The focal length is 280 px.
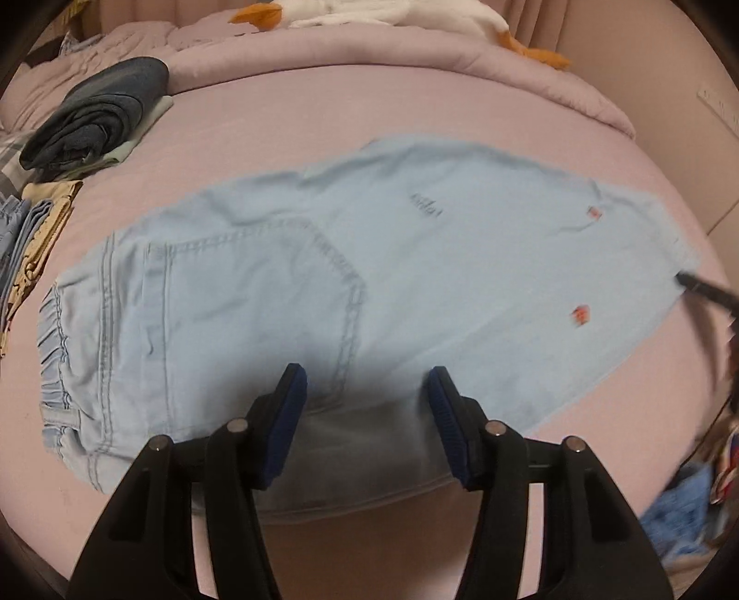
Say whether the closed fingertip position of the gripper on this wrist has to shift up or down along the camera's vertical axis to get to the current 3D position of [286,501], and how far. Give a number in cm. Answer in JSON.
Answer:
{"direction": "down", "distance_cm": 3.3}

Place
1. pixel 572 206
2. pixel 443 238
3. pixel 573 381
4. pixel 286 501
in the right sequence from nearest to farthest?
pixel 286 501, pixel 573 381, pixel 443 238, pixel 572 206

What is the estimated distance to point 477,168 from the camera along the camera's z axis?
0.586ft

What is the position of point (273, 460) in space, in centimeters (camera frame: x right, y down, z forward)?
(-2.6, 4.2, 6.6)

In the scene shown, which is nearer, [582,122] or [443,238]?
[443,238]

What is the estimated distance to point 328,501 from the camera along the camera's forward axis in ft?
0.260

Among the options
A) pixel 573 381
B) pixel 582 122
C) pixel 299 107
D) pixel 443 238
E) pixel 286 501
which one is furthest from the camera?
pixel 582 122

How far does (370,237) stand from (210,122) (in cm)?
25.2

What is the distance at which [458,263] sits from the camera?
13.4cm

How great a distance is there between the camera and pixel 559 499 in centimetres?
4.8

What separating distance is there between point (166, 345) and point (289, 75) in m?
0.417

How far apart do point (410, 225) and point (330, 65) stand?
1.326 ft

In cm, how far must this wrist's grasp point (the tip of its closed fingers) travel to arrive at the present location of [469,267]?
7.2

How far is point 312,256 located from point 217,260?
0.045 metres

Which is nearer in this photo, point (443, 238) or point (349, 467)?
point (349, 467)

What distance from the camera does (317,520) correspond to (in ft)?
0.247

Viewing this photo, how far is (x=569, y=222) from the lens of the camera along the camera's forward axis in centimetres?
16.5

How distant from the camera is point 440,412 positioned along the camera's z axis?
0.297 ft

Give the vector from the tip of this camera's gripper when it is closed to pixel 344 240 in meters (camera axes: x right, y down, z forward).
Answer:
(-0.012, -0.065, 0.004)

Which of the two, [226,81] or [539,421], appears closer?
[539,421]

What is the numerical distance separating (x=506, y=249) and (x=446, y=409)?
99mm

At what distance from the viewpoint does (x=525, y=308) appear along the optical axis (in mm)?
124

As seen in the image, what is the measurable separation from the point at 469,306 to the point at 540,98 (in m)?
0.582

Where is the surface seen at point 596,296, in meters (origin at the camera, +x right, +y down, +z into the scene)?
(0.137, -0.005, 0.132)

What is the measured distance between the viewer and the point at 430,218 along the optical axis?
0.150 m

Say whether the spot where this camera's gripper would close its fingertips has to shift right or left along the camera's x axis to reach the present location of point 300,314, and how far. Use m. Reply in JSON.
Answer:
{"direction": "left", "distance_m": 0.027}

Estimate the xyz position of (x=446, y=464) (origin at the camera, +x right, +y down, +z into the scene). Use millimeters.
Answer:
(28, 58, 90)
